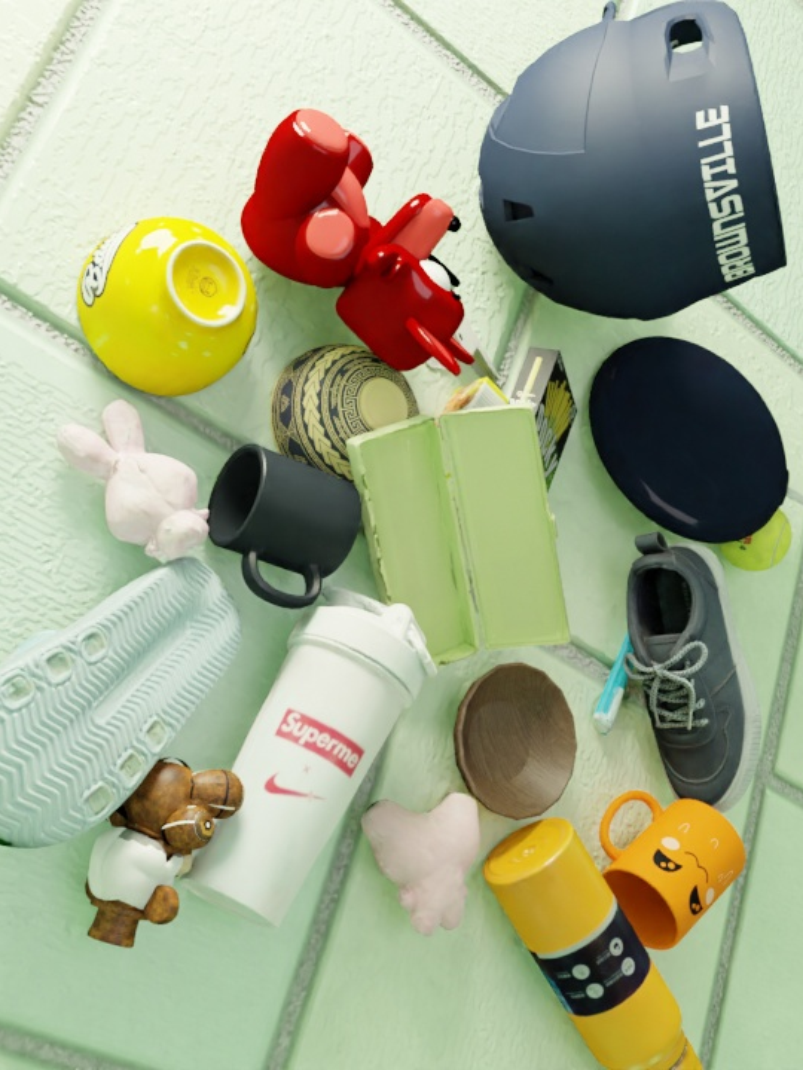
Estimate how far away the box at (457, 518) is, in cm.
96.3
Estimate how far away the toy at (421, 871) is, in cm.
95.1
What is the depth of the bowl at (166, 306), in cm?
88.7
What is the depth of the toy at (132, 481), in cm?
86.1
